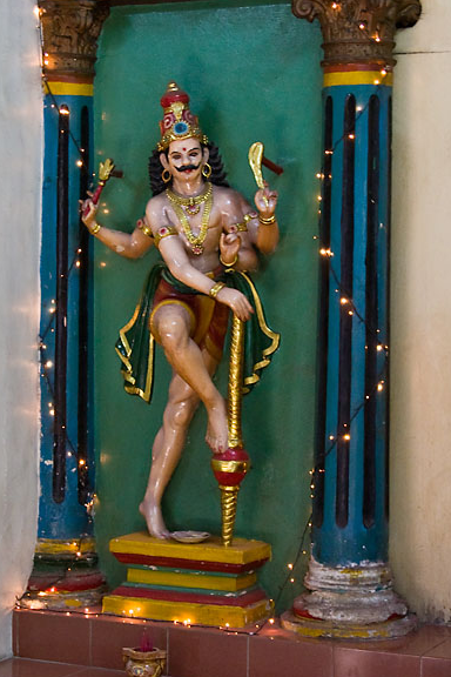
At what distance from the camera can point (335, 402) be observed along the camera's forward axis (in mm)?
5711

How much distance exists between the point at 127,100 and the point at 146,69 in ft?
0.52

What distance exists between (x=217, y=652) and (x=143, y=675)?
0.32 meters

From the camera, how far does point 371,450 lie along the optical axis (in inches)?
225

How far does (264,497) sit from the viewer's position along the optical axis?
605cm

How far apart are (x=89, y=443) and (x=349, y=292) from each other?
139 centimetres

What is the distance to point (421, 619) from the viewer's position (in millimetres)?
5808

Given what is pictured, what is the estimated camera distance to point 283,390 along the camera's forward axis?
6005 mm

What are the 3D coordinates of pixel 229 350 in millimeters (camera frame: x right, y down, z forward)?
(18, 52, 6107)

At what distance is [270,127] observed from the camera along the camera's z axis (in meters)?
6.01

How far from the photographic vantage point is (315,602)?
564 centimetres

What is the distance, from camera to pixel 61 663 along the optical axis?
5.93 metres

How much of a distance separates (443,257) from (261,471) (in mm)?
1186

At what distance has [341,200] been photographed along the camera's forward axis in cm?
570

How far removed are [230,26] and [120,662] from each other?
2.68 metres

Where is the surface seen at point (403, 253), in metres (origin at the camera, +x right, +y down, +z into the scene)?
(0.72, -0.35, 5.81)

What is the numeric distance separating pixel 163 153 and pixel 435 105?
3.69ft

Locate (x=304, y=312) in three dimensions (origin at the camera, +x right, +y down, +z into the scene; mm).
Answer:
(330, -110, 5962)
